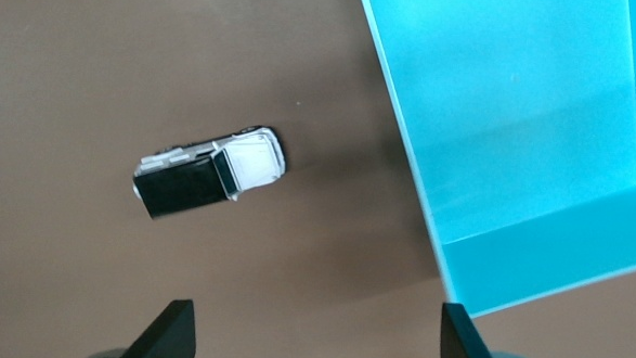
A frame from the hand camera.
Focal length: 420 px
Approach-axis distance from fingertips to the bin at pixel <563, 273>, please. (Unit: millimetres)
Roughly 184 millimetres.
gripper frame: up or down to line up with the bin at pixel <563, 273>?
Down.
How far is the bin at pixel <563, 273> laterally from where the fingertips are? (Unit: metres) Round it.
0.20 metres right.
